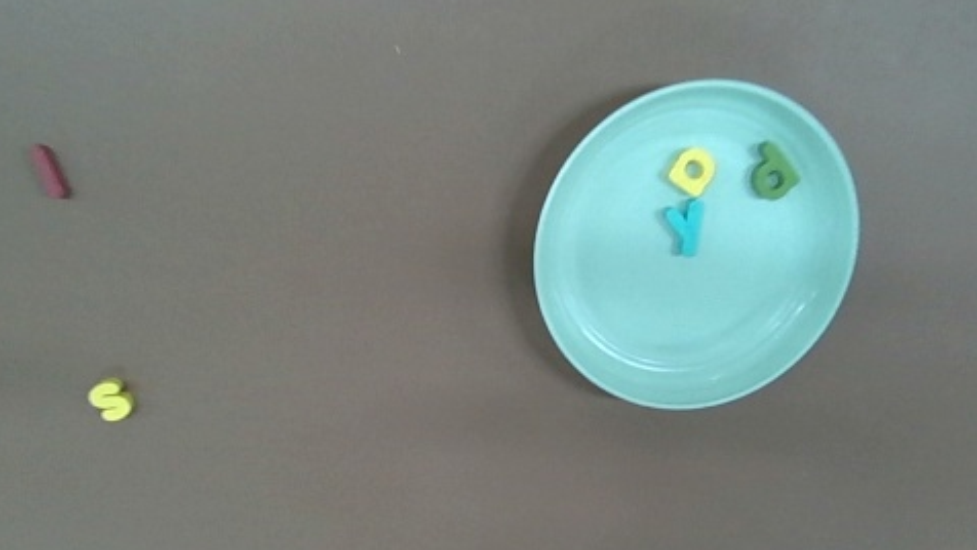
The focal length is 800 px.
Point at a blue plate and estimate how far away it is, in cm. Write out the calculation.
Location: (674, 331)
Edge pixels: (695, 83), (695, 407)
Apparent size = 407 - 83 = 324 px
Real size ≈ 19.7 cm
Depth = focal length * real size / apparent size = 800 * 19.7 / 324 = 48.6 cm
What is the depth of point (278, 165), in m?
0.450
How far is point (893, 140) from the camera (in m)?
0.487
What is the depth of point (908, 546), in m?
0.607
